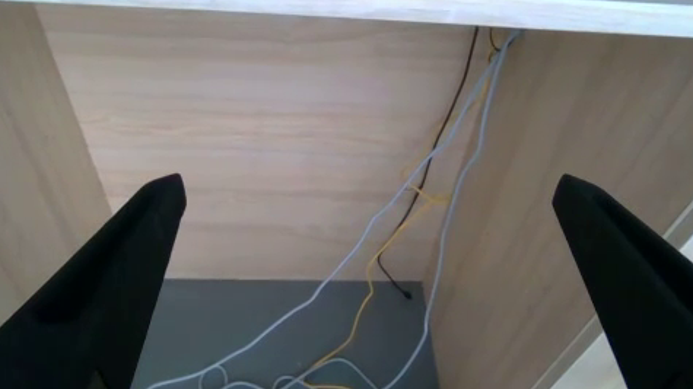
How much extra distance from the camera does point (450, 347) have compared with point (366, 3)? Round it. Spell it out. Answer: seventy-eight centimetres
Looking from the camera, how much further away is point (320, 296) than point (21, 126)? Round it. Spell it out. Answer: fifty centimetres
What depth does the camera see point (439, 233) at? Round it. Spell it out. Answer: one hundred twelve centimetres
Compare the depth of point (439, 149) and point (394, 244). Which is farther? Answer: point (394, 244)
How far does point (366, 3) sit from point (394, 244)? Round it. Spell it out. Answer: ninety-three centimetres
